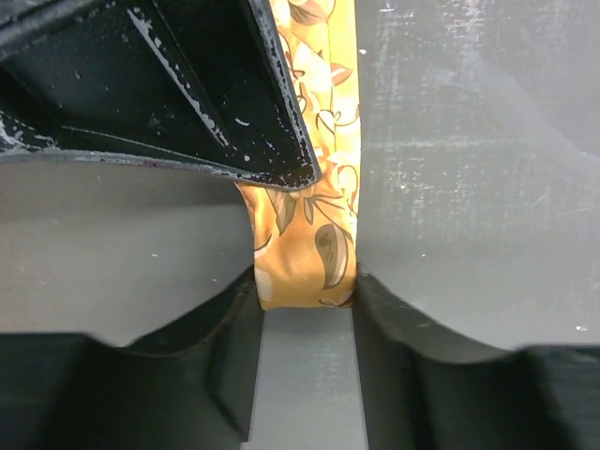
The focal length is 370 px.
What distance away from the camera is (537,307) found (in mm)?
150

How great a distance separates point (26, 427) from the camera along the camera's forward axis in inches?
1.19

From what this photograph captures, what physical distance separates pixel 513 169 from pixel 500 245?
30mm

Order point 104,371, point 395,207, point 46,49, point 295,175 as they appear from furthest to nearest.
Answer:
point 395,207
point 295,175
point 46,49
point 104,371

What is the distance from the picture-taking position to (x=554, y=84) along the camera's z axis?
0.439 feet

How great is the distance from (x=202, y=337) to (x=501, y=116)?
0.13 m

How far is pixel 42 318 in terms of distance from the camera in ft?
0.55

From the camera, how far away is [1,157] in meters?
0.08

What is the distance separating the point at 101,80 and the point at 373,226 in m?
0.10

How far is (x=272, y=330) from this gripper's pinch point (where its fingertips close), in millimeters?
33

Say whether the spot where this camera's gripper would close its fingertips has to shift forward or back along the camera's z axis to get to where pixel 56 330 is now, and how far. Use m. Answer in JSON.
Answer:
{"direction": "forward", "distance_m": 0.019}

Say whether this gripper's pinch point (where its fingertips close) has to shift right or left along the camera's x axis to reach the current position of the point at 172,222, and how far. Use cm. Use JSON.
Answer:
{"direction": "left", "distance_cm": 5.7}

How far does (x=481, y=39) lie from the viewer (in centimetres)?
13.3

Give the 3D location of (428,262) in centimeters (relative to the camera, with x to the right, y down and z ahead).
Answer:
(5.1, 1.5, 15.0)

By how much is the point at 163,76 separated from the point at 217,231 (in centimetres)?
7.8

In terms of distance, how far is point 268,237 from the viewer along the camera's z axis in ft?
0.41

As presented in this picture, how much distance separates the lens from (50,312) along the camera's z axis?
0.547 feet

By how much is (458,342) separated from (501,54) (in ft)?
0.37

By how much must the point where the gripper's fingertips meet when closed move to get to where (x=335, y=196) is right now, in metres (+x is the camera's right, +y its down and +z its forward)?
(0.010, -0.029, -0.021)

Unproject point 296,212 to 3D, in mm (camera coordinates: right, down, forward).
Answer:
(-3, -5, 127)

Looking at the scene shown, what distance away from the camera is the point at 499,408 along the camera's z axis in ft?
0.13

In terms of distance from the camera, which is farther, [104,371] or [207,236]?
[207,236]

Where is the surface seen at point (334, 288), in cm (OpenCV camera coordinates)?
(1.0, 2.1, 12.4)

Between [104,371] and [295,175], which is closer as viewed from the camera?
[104,371]

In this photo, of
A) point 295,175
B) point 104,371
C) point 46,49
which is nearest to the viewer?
point 104,371

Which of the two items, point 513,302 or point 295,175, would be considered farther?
point 513,302

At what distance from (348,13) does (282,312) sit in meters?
0.12
